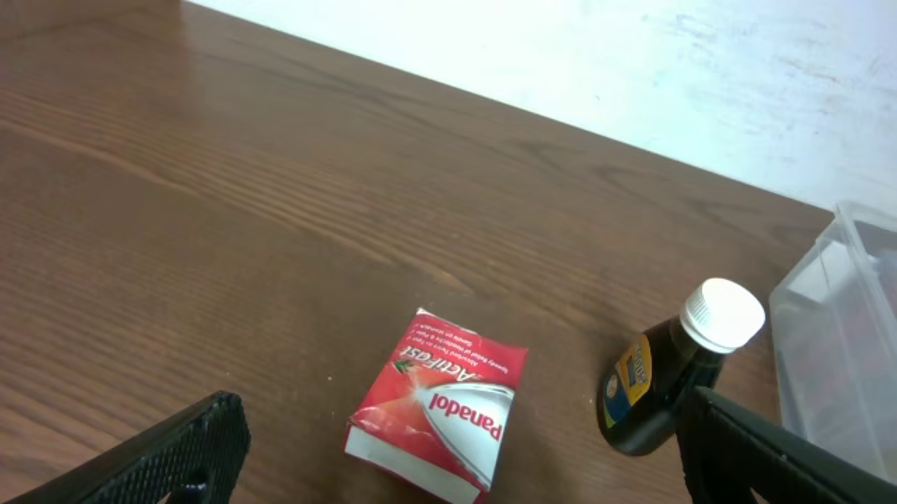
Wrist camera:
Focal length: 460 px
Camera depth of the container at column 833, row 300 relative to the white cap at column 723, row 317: farther.
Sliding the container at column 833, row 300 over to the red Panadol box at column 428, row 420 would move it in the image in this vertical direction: down.
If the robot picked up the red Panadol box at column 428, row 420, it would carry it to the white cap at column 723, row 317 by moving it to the right in the frame.
